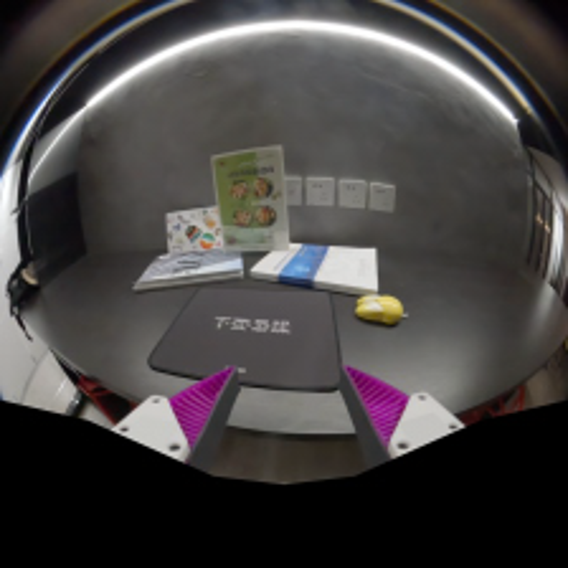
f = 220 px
Given the small yellow mouse at (379, 310) and the point at (379, 450), the farther one from the lens is the small yellow mouse at (379, 310).
From where the picture was taken, the point at (150, 259) is about 68.6 cm away.
Between the point at (303, 318) and the illustrated green card at (249, 199), the lens is nearest to the point at (303, 318).
